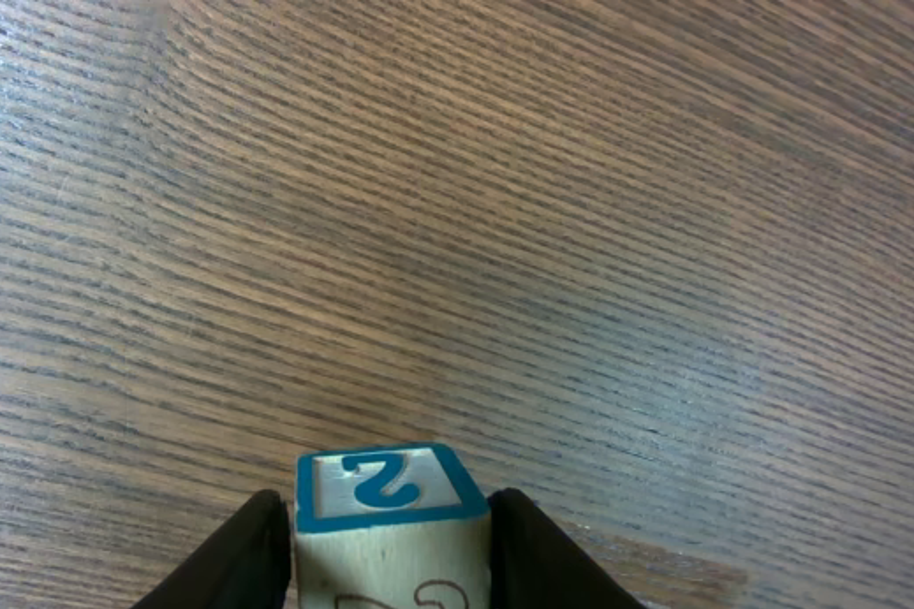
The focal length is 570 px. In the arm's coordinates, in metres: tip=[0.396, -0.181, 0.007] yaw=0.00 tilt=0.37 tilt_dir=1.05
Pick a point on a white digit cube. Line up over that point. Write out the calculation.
White digit cube: at (390, 504)
Spot straight below the gripper: (389, 520)
Gap right in the picture ≈ -0.002 m
Gap up in the picture ≈ 0.008 m
Picture right, in the arm's axes = (cos(yaw), sin(yaw)) = (cos(0.00), sin(0.00)) = (1.000, 0.000)
Picture up, in the arm's axes = (-sin(yaw), cos(yaw)) = (0.000, 1.000)
Move = gap right × picture right + gap up × picture up = -0.002 × (1.000, 0.000) + 0.008 × (0.000, 1.000) = (-0.002, 0.008) m
Goal = tip + move = (0.396, -0.181) + (-0.002, 0.008) = (0.394, -0.173) m
Length of the move = √((-0.002)² + 0.008²) = 0.008 m
Lined up before the move (within 0.02 m)? 0.008 < 0.02, so yes
